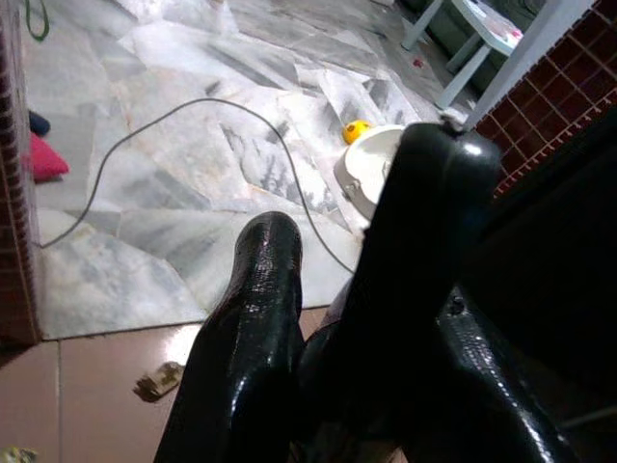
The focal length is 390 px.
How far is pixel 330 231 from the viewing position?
1.228m

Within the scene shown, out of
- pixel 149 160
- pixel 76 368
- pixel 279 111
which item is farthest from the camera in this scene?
pixel 279 111

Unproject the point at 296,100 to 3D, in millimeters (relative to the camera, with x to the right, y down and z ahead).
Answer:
(-63, -525, 1583)

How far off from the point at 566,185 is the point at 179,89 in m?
1.143

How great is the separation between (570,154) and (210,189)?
0.862 meters

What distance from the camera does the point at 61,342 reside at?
727 millimetres

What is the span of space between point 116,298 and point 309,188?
69.0 cm

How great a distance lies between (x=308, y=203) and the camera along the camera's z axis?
1.261m

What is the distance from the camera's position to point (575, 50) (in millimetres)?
740

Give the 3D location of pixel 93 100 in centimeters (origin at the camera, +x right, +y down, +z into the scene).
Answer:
(-61.2, -36.6, 109.7)

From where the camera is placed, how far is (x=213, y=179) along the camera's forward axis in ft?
3.712

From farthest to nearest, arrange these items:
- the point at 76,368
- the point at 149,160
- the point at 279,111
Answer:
the point at 279,111, the point at 149,160, the point at 76,368

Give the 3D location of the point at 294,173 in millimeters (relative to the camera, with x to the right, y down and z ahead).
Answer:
(-58, -194, 1312)

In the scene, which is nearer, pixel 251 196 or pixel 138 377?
pixel 138 377

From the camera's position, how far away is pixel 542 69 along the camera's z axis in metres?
0.797

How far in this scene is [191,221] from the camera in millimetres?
1012

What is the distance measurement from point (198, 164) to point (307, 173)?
0.373 metres

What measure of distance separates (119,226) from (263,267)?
3.087ft

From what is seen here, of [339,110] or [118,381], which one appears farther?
[339,110]

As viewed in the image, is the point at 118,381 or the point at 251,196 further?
the point at 251,196

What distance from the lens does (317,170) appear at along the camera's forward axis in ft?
4.523

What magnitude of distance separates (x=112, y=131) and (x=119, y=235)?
1.114 ft

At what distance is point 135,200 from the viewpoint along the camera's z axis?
3.192 ft
